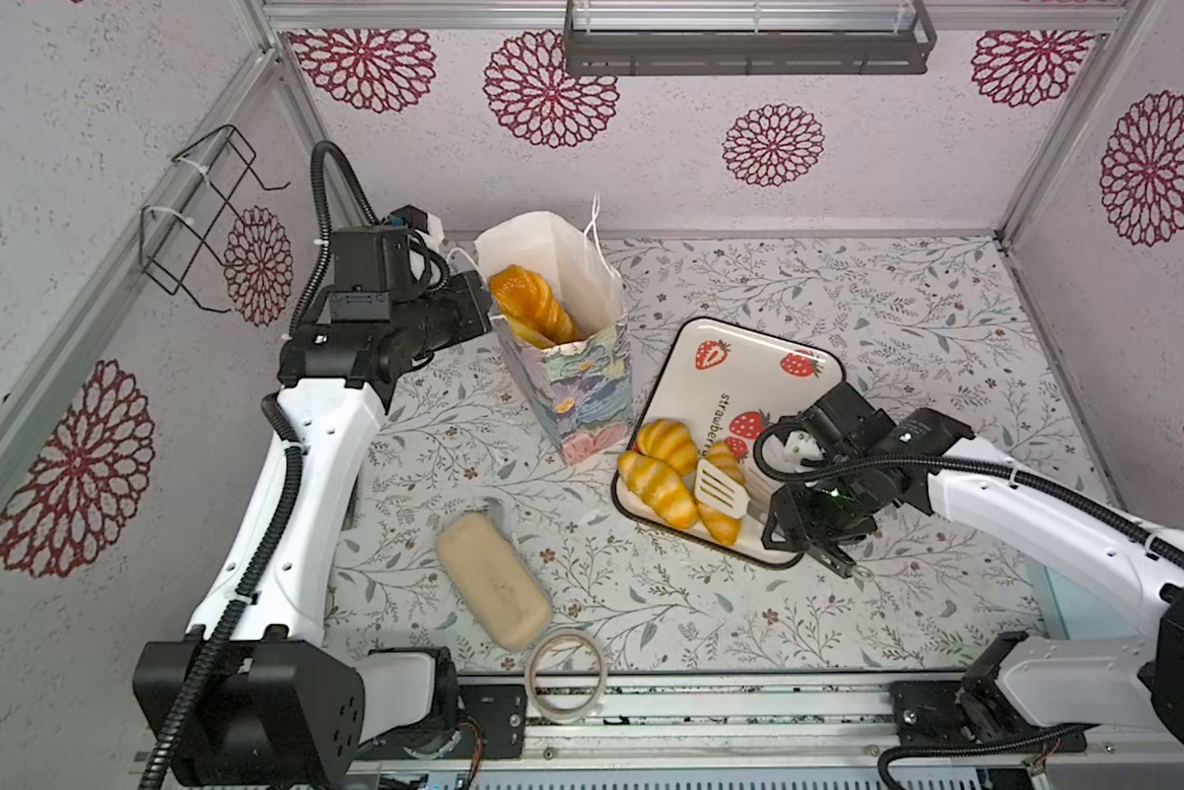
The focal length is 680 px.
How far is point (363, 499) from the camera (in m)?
0.937
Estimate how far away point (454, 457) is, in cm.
96.8
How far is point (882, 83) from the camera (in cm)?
105.5
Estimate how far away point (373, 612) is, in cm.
83.8
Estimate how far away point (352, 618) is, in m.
0.832
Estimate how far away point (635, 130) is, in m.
1.123
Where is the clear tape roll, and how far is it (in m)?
(592, 705), 0.757 m
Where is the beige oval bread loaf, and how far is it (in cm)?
(484, 569), 83.3 cm
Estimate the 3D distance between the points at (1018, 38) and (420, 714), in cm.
112.8
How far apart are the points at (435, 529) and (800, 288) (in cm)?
68.0
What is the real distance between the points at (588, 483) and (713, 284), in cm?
41.4
